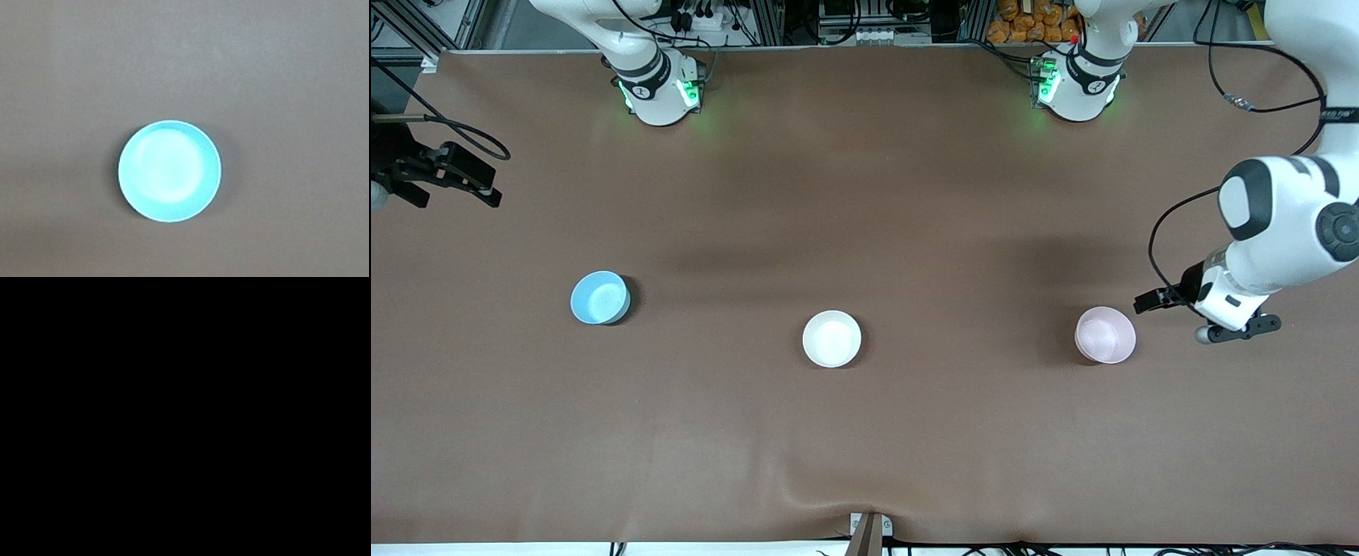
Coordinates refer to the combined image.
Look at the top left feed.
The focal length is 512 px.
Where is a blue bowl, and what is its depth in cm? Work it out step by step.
Position in the image: (169, 171)
Endpoints: (118, 171), (221, 171)
Size in pixels = 221 - 118 = 103 px
True size ~ 12.5 cm
Depth = focal length * true size / size in pixels = 512 * 12.5 / 103 = 62.1 cm
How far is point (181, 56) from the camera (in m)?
0.626
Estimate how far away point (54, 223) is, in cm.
64.8
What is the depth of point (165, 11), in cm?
62.0
